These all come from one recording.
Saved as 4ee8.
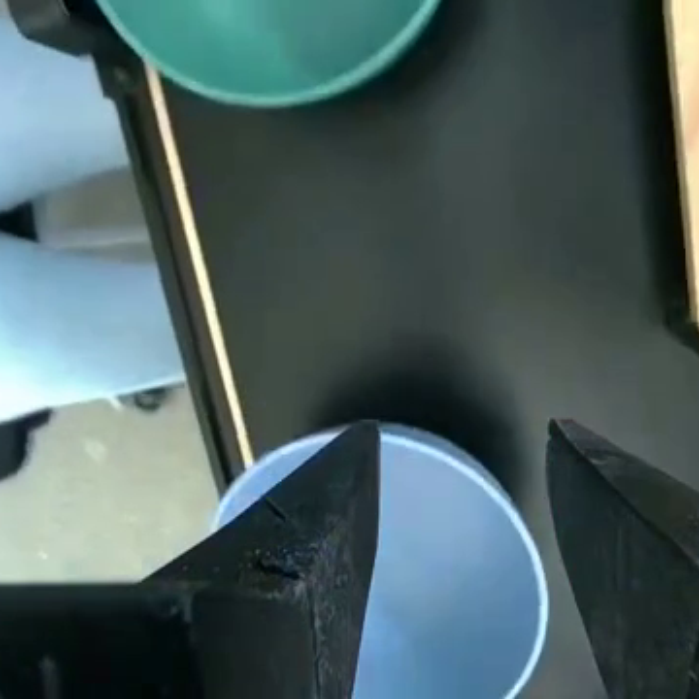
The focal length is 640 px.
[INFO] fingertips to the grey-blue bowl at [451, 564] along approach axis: 17 cm.
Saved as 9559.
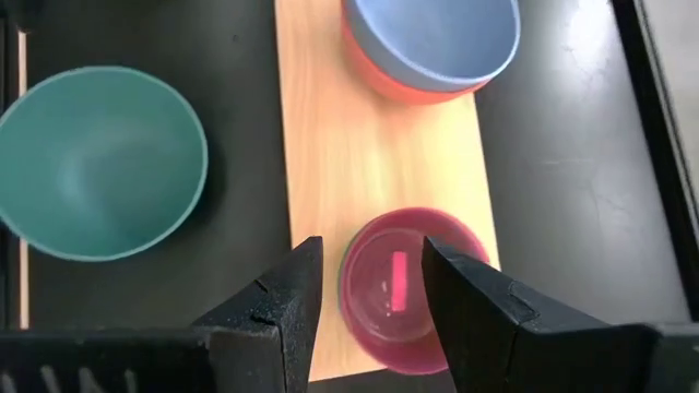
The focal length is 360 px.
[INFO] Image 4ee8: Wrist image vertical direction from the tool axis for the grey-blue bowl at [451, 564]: Down.
